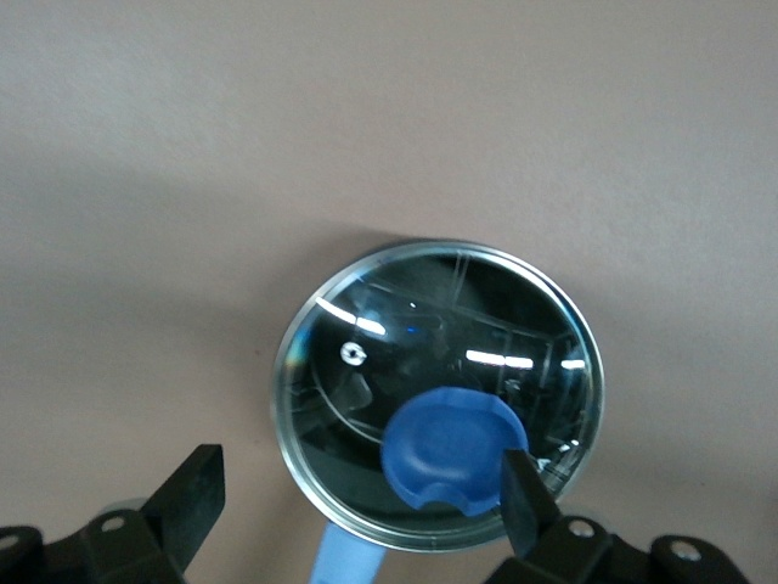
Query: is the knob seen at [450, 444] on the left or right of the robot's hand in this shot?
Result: right
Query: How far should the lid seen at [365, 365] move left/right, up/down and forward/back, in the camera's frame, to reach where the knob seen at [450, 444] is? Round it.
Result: right by 0.04 m; down by 0.02 m; back by 0.07 m
